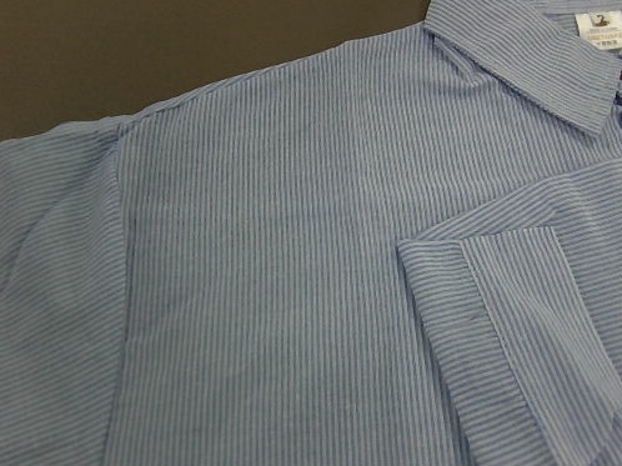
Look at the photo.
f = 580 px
Prompt: How far off is pixel [45, 279] from pixel [536, 161]? In cm, please. Answer in JSON.
Response: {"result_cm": 23.7}

Prompt: Pixel [85, 109] and pixel [185, 386]: which is further from the camera? Answer in JSON.
Response: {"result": "pixel [85, 109]"}

Prompt: How far away does pixel [603, 326] sit from the point where this was shot? In cm, please. Answer in JSON.
Response: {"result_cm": 24.4}

Prompt: What's the distance to pixel [360, 68] from the camera position? In cm, please. Answer in JSON.
Response: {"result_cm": 30.3}

Prompt: How far does pixel [85, 109] sit from pixel [603, 326]? In cm, please. Answer in JSON.
Response: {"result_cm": 27.4}

